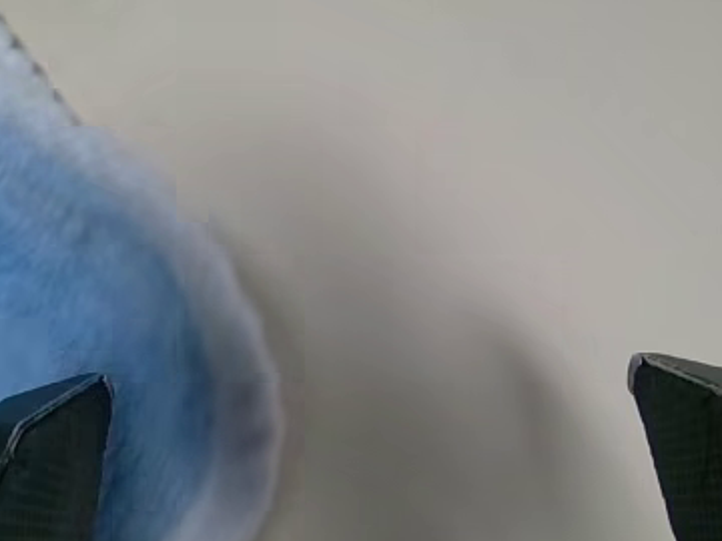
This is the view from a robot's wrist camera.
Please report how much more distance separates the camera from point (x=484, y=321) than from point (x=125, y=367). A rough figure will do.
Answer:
How much farther point (x=484, y=321) is than point (x=125, y=367) from the camera: 0.04m.
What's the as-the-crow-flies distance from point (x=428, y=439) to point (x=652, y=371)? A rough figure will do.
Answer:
The vector from point (x=428, y=439) to point (x=652, y=371) has a length of 0.05m.
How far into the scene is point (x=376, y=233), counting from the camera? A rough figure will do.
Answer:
From where the picture was taken, point (x=376, y=233) is about 0.15m away.
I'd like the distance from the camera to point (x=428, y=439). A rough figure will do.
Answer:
The camera is separated from point (x=428, y=439) by 0.13m.
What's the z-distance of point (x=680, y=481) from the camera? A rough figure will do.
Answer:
The depth of point (x=680, y=481) is 0.09m.
